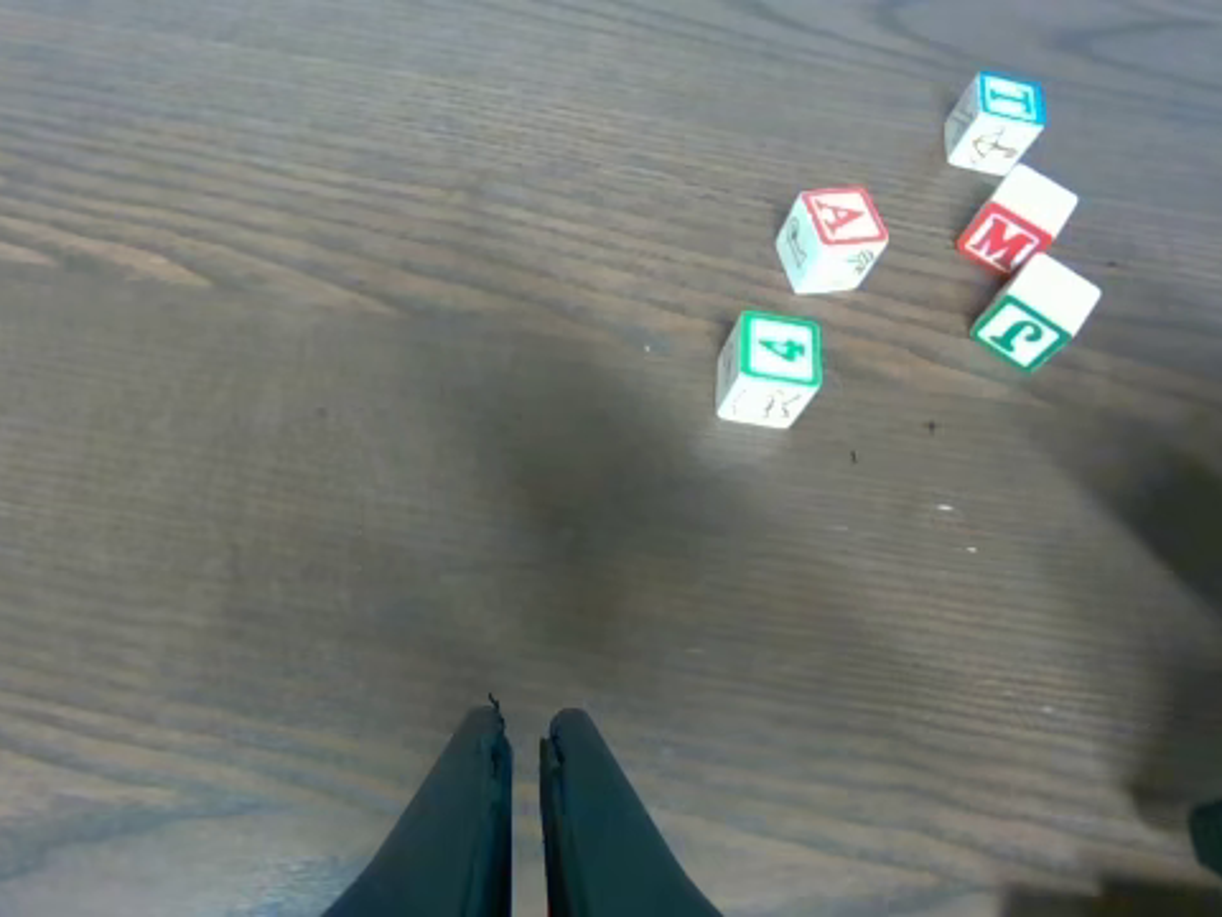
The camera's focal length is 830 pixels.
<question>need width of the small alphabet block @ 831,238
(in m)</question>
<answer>I'd estimate 0.043 meters.</answer>
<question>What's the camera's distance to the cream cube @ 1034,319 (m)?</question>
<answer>Somewhere near 0.324 meters.</answer>
